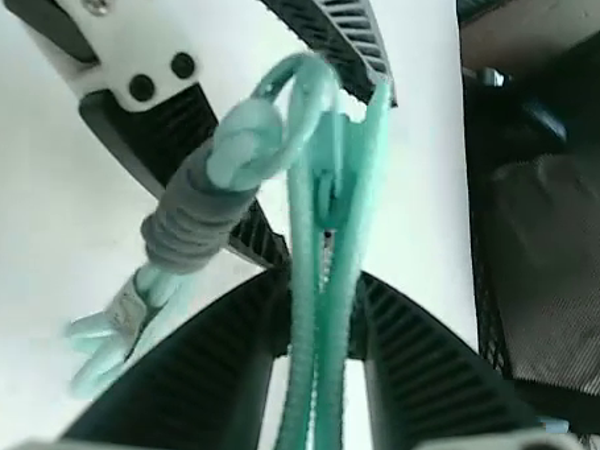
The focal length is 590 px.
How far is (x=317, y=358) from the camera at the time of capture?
0.384 ft

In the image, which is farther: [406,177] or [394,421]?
[406,177]

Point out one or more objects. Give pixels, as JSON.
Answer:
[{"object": "grey bead", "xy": [191, 226]}]

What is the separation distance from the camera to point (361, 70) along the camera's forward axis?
18.3cm

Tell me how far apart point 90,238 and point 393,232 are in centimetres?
25.4

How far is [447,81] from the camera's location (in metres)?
0.576

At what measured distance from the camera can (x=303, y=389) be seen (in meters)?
0.115

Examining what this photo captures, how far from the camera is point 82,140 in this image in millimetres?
342

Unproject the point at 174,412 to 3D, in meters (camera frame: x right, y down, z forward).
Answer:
(-0.018, 0.027, 0.092)

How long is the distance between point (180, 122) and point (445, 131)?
435 millimetres

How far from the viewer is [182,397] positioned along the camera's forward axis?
0.312 ft

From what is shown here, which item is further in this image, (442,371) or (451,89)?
(451,89)

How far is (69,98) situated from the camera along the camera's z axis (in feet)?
1.111

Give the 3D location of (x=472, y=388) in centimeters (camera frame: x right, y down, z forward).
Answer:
(2.7, 2.6, 9.2)

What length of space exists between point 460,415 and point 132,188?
301 mm

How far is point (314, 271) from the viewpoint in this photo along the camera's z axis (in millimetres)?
119

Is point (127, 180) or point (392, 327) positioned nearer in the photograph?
point (392, 327)
